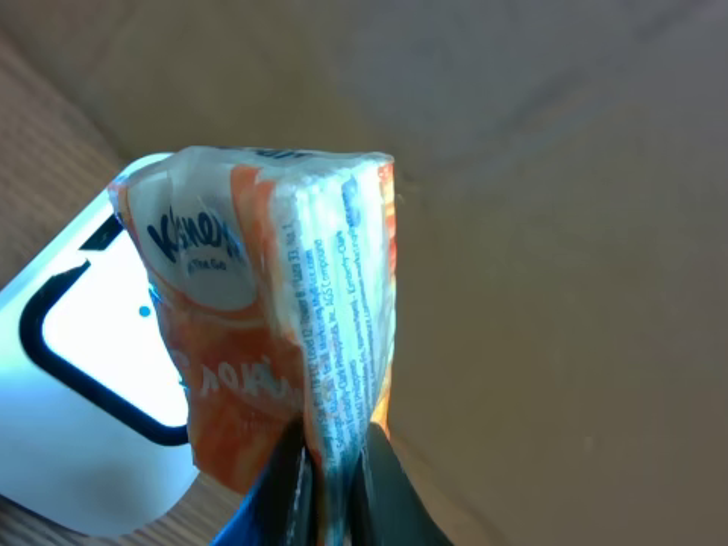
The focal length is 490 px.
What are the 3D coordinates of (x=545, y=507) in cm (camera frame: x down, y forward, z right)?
(16.2, 34.7, 12.5)

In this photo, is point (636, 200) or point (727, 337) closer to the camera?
point (636, 200)

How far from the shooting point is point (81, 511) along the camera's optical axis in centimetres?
17.2

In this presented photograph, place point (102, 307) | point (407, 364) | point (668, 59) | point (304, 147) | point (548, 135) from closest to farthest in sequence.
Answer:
point (102, 307) → point (668, 59) → point (548, 135) → point (304, 147) → point (407, 364)

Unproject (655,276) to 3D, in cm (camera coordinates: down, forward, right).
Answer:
(0.2, 23.2, 13.3)

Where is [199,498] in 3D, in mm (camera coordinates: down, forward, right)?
(106, 226, -77)

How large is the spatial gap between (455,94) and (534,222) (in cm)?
7.0

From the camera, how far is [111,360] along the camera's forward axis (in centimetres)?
15.4

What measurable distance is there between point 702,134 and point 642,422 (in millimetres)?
163

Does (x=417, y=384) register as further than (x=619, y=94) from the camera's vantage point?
Yes

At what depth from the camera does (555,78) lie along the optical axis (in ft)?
0.639

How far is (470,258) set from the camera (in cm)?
25.3

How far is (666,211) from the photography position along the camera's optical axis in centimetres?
21.6

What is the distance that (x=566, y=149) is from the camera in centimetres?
21.0

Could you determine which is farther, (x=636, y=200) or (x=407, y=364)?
(x=407, y=364)

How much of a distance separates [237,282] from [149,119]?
208 millimetres

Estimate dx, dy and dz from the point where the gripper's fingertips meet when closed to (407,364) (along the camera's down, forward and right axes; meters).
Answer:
(0.023, 0.216, 0.033)

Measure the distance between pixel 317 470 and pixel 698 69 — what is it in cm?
19.5

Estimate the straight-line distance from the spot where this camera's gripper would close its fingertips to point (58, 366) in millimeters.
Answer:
103

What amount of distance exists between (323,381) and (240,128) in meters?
0.192

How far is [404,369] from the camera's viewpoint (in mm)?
314

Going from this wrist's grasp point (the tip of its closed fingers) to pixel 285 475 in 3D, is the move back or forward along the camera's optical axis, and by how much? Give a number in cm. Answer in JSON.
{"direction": "back", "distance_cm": 2.4}

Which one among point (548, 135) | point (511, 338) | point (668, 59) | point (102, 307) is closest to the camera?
point (102, 307)

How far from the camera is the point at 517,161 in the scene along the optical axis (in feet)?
0.714

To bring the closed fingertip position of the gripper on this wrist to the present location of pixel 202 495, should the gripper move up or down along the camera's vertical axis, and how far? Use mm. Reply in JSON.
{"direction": "down", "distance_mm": 71}

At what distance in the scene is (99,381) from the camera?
0.498ft

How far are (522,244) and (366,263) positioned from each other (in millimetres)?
177
